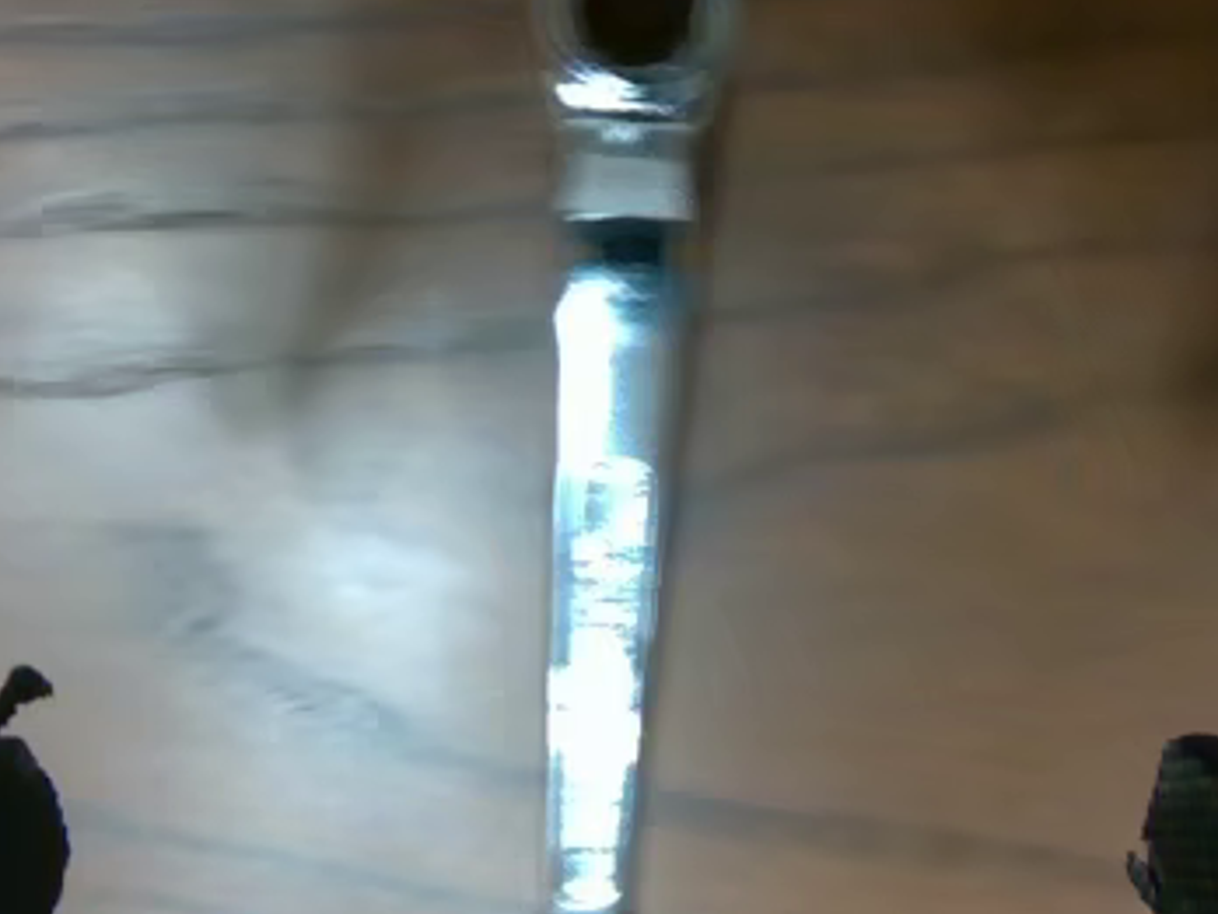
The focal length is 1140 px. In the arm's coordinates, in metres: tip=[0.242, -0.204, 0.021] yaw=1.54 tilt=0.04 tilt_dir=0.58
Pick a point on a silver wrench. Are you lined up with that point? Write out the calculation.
Silver wrench: at (628, 106)
Going straight down, the gripper lands at: (586, 626)
Offset right in the picture ≈ 0.003 m
Offset up in the picture ≈ 0.054 m
Picture right, in the arm's axes = (cos(yaw), sin(yaw)) = (cos(1.54), sin(1.54)) = (0.031, 1.000)
Picture up, in the arm's axes = (-sin(yaw), cos(yaw)) = (-1.000, 0.031)
Move = offset right × picture right + offset up × picture up = 0.003 × (0.031, 1.000) + 0.054 × (-1.000, 0.031) = (-0.054, 0.005) m
Goal = tip + move = (0.242, -0.204) + (-0.054, 0.005) = (0.188, -0.199) m
Length of the move = √((-0.054)² + 0.005²) = 0.054 m
Lined up (within 0.02 m)? 0.054 ≥ 0.02, so no
